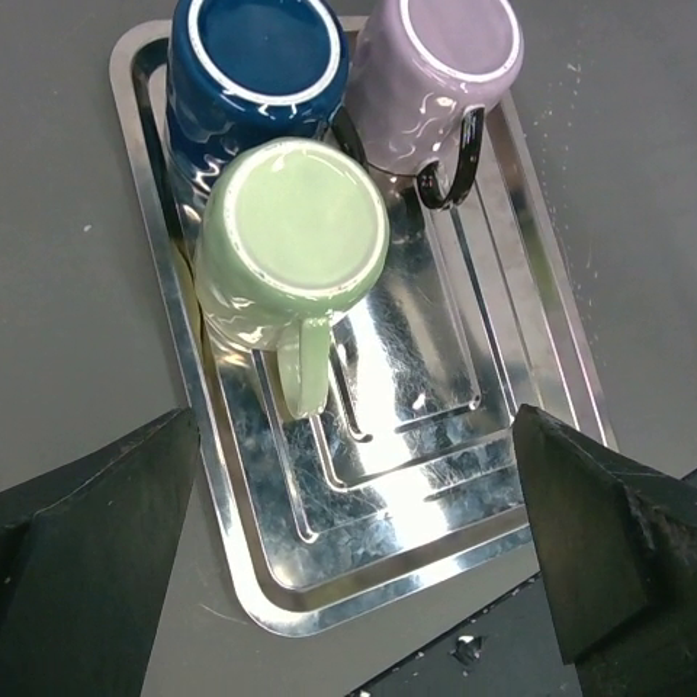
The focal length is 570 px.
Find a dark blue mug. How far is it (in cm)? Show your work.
Pixel: (257, 66)
Endpoints: (167, 101), (347, 73)
Size in pixels = √((347 - 167)² + (101 - 73)²) = 182 px
Actual size ≈ 8.7 cm
Depth = focal length × actual size / size in pixels = 570 × 8.7 / 182 = 27.2 cm
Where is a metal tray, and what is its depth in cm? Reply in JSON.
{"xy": [353, 507], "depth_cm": 32.1}
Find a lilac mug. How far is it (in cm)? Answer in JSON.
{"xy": [434, 61], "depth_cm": 28.2}
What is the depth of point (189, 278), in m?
0.312
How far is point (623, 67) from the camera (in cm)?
44.9
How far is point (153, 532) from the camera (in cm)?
11.7
